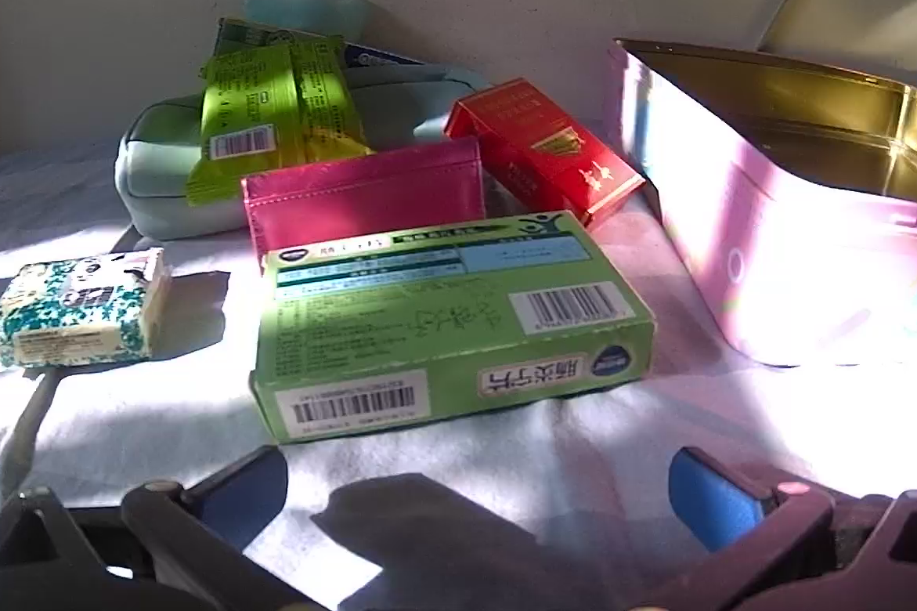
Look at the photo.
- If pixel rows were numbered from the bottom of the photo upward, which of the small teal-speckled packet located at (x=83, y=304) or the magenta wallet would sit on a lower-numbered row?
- the small teal-speckled packet
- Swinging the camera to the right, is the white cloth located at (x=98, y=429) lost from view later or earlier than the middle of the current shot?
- earlier
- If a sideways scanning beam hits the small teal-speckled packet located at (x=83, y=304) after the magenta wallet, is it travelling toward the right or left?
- left
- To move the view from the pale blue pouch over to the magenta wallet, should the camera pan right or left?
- right
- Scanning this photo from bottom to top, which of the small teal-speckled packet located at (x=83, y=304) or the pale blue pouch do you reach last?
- the pale blue pouch
